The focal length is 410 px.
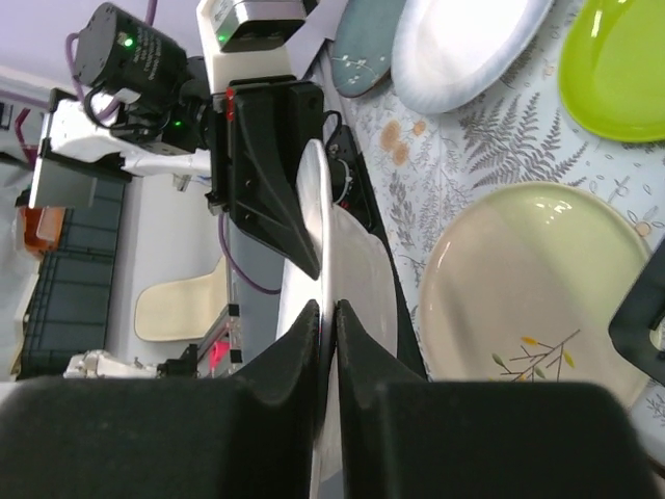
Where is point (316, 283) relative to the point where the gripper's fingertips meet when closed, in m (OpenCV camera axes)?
(-0.009, 0.000, 0.122)

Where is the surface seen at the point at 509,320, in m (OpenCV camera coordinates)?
(0.149, 0.056, 0.341)

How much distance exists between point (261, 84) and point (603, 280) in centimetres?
26.8

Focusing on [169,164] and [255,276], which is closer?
[169,164]

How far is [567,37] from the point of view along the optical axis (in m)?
0.32

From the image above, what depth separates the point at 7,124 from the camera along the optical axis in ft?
7.42

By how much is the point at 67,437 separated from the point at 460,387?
32 millimetres

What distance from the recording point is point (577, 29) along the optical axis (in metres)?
0.32

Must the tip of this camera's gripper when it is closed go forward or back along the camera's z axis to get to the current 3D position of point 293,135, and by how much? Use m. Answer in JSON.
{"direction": "forward", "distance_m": 0.124}

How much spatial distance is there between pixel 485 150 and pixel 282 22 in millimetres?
249

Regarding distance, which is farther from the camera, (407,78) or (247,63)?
(407,78)

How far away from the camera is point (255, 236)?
293mm

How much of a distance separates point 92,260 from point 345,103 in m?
2.11

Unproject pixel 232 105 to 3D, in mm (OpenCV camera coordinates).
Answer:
(-62, -91, 250)

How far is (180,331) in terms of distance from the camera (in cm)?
218.7

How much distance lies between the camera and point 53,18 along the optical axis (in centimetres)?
62.3

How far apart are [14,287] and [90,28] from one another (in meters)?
2.26

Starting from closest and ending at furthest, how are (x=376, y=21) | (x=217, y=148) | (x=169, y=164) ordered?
(x=217, y=148), (x=169, y=164), (x=376, y=21)

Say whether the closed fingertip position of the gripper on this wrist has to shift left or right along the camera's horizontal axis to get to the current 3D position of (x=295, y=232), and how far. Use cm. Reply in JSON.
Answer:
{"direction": "left", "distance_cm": 2.3}

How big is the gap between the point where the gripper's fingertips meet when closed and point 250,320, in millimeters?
736

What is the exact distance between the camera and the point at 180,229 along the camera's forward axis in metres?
2.60

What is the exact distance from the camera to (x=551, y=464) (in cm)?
3.0

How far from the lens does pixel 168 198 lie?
2.67m

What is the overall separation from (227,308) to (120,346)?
60.62 inches

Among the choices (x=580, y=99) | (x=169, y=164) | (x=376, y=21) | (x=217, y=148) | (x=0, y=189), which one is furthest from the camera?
(x=0, y=189)

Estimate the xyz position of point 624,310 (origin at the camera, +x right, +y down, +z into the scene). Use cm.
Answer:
(15.8, 3.0, 21.9)

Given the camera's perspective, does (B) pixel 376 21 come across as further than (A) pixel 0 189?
No
